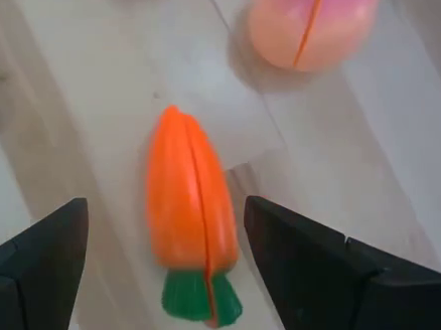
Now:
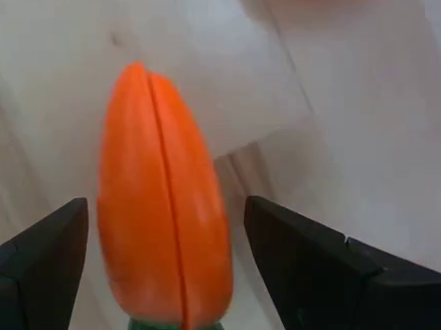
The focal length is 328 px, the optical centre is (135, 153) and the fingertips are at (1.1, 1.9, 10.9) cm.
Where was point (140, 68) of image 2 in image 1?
[176, 111]
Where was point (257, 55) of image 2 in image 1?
[246, 107]
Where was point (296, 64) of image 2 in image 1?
[272, 114]
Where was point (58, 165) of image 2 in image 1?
[110, 172]
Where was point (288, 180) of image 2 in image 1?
[271, 188]
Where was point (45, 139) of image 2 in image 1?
[103, 154]
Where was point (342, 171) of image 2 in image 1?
[308, 183]
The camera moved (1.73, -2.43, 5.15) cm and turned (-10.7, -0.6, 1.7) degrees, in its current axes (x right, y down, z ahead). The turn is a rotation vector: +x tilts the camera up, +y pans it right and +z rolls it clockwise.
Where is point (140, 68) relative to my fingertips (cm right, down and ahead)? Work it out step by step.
In image 1: (176, 111)
Lens distortion: small
With the camera's turn undone = (176, 111) rotated by (10.7, 0.6, -1.7) degrees = (179, 45)
Shift in x = 179 − 140 = 39 px
Pixels from centre = 179 − 135 = 44 px
Depth = (focal length × move right − pixels from centre × move ahead) ÷ shift = (328 × 1.73 − 44 × 5.15) ÷ 39 = (567.44 − 226.6) ÷ 39 = 340.84 ÷ 39 = 8.7 cm
Right of the camera = (x − centre x) × depth ÷ focal length = (140 − 135) × 8.7 ÷ 328 = 0.1 cm
Down from the camera = (y − centre y) × depth ÷ focal length = (68 − 153) × 8.7 ÷ 328 = -2.3 cm
From the fingertips = (right, down, depth) − fingertips = (0.1, -2.3, 8.7) − (1.1, 1.9, 10.9) = (-1.0, -4.2, -2.2) cm
Between the fingers? no
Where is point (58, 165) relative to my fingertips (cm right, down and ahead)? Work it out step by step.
In image 1: (110, 172)
Lens distortion: small
With the camera's turn undone = (110, 172) rotated by (10.7, 0.6, -1.7) degrees = (113, 111)
Shift in x = 113 − 58 = 55 px
Pixels from centre = 113 − 135 = -22 px
Depth = (focal length × move right − pixels from centre × move ahead) ÷ shift = (328 × 1.73 − (-22) × 5.15) ÷ 55 = (567.44 − (-113.3)) ÷ 55 = 680.74 ÷ 55 = 12.4 cm
Right of the camera = (x − centre x) × depth ÷ focal length = (58 − 135) × 12.4 ÷ 328 = -2.9 cm
Down from the camera = (y − centre y) × depth ÷ focal length = (165 − 153) × 12.4 ÷ 328 = 0.5 cm
From the fingertips = (right, down, depth) − fingertips = (-2.9, 0.5, 12.4) − (1.1, 1.9, 10.9) = (-4.0, -1.4, 1.5) cm
Between the fingers? no
